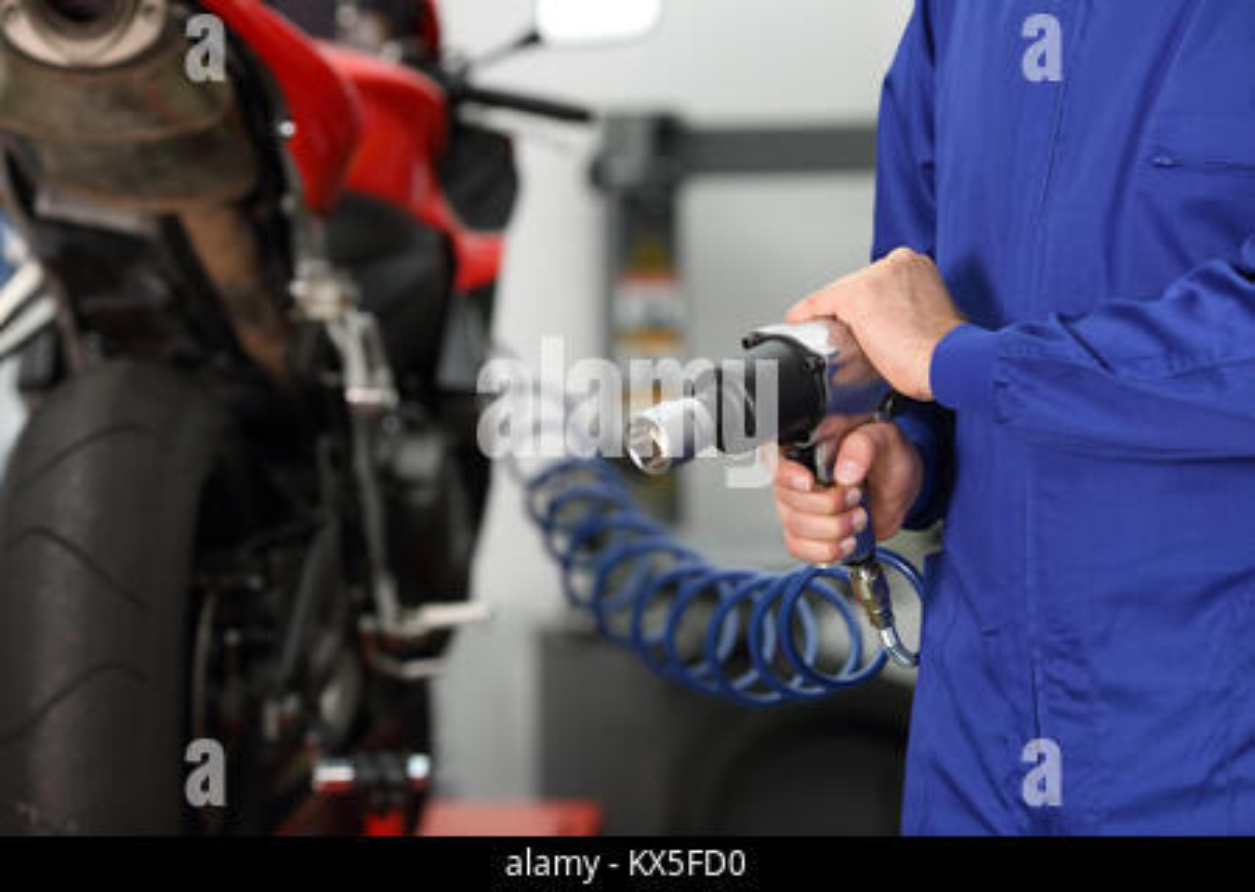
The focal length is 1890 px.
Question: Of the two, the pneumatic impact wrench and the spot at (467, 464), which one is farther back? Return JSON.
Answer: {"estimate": "spot at (467, 464)"}

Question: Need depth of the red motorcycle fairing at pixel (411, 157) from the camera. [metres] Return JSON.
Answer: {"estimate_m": 2.47}

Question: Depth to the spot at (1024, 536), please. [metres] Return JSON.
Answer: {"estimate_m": 1.50}

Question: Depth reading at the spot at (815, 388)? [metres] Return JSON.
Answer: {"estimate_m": 1.45}

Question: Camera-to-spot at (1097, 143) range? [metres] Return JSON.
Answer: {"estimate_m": 1.46}

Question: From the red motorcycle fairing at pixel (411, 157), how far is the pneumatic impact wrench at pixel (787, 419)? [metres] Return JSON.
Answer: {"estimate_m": 1.16}

